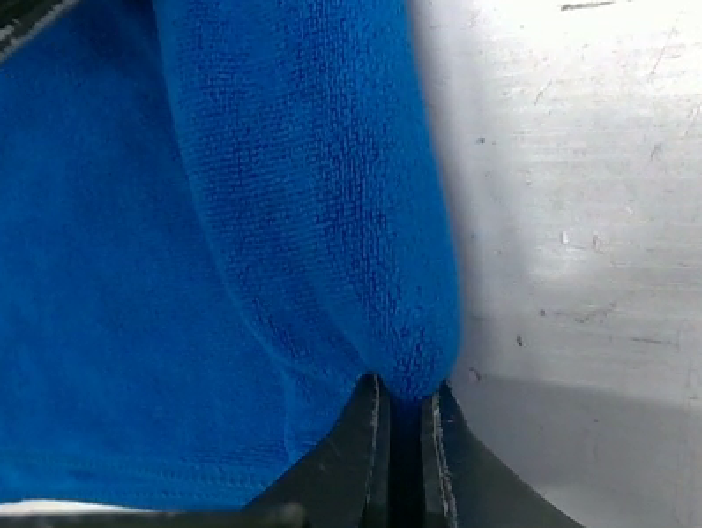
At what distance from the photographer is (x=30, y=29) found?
4.94 inches

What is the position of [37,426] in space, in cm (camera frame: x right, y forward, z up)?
(-10.3, 23.5, -5.4)

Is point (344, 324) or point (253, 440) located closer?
point (344, 324)

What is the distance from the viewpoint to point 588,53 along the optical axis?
127 millimetres

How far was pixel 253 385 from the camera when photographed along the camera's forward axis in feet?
0.585

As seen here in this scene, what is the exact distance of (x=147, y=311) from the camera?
196 mm

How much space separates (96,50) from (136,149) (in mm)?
26

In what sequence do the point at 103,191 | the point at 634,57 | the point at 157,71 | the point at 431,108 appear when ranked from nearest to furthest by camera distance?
the point at 634,57 → the point at 431,108 → the point at 157,71 → the point at 103,191

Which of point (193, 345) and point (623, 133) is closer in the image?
point (623, 133)

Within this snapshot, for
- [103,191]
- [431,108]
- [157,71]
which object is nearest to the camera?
[431,108]

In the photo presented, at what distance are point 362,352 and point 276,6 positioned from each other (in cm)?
7.2

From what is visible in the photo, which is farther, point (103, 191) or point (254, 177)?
point (103, 191)

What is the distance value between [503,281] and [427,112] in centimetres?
3.9

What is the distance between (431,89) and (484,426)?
74 mm

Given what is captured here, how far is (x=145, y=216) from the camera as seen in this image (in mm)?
190

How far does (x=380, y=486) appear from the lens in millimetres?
89

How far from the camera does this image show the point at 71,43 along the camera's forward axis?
18.9 centimetres

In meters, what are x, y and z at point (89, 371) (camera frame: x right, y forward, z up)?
(-0.079, 0.215, -0.033)

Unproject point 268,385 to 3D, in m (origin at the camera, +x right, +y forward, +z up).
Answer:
(-0.020, 0.175, -0.031)

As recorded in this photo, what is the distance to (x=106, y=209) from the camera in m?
0.198

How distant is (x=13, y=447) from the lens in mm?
246

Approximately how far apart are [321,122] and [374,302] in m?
0.038

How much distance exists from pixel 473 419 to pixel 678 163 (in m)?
0.070
